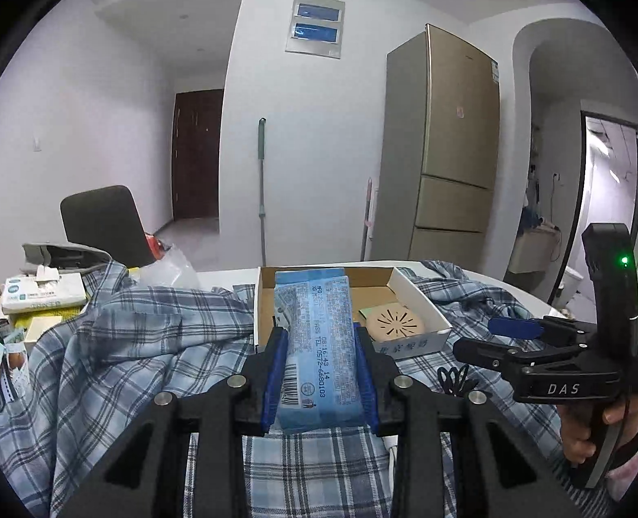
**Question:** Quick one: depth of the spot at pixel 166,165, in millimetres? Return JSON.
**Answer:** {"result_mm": 3181}

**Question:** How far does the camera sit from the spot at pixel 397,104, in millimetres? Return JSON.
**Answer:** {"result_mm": 1158}

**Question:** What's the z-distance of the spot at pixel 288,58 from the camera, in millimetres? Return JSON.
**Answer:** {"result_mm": 1087}

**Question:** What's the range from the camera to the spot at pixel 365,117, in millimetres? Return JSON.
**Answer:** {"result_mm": 1317}

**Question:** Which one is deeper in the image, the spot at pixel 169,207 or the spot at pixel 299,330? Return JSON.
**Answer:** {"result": "spot at pixel 169,207"}

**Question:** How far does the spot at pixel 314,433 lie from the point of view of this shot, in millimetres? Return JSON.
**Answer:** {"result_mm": 182}

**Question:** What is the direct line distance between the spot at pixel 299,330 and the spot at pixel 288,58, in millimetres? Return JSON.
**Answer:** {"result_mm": 1549}

